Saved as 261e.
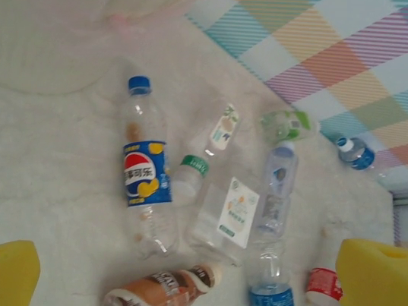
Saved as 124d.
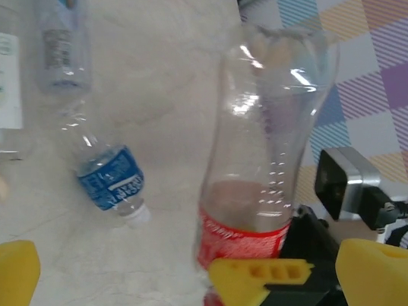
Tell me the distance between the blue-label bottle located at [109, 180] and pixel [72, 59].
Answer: about 5.1 inches
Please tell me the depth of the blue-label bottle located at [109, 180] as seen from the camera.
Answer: about 11.9 inches
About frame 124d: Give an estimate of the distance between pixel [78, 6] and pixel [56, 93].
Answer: about 4.1 inches
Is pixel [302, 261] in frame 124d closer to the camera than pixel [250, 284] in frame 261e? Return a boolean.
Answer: true
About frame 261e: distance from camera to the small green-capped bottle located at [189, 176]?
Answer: about 16.1 inches
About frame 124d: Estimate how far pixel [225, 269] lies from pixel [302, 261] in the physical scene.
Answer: about 2.1 inches
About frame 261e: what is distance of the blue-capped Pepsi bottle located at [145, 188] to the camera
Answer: about 13.9 inches
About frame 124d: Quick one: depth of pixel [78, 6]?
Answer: about 12.9 inches
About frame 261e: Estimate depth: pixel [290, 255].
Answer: about 22.3 inches
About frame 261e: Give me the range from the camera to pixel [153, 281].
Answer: about 13.6 inches
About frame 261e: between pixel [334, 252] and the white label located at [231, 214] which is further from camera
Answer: pixel [334, 252]
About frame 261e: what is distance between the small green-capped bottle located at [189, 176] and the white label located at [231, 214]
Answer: about 3.3 inches
